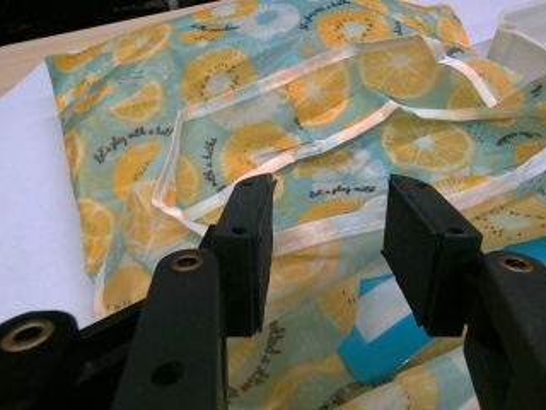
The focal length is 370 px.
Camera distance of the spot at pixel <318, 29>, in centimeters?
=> Roughly 24.8cm
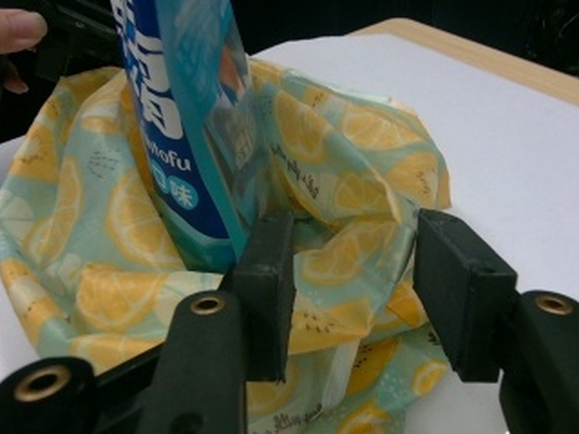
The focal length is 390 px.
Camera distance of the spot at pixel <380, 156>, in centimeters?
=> Roughly 15.6cm
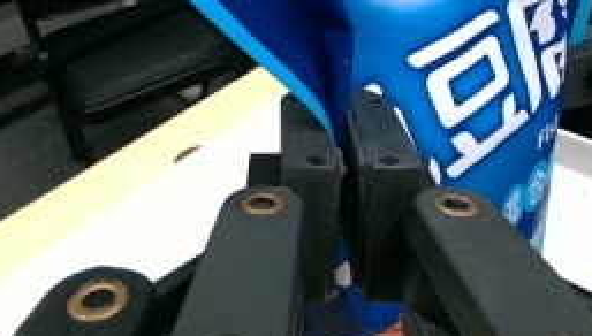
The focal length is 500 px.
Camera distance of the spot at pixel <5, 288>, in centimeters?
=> Roughly 42.1cm
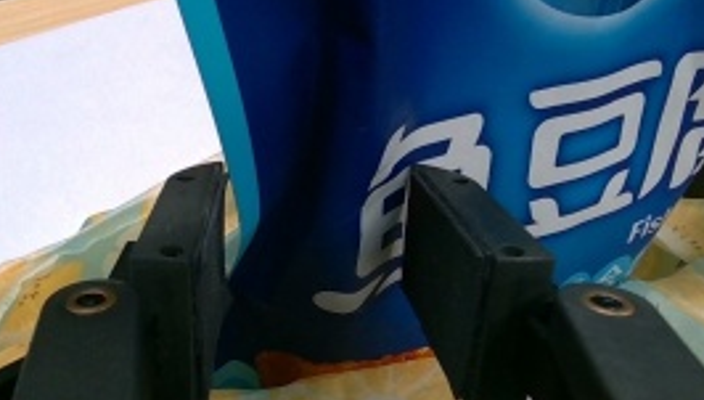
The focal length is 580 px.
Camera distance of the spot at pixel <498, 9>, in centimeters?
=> Roughly 10.0cm
